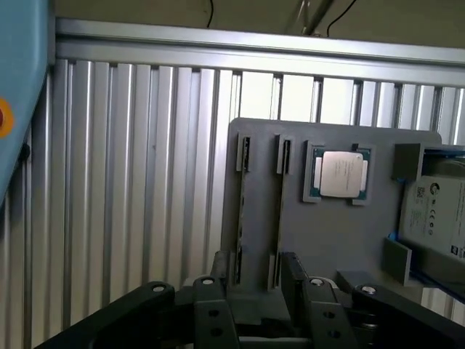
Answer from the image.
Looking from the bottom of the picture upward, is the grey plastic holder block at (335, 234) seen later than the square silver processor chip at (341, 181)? no
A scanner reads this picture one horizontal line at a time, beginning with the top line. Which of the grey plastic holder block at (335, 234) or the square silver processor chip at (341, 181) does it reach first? the square silver processor chip
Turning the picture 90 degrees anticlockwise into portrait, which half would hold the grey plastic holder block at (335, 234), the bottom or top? top
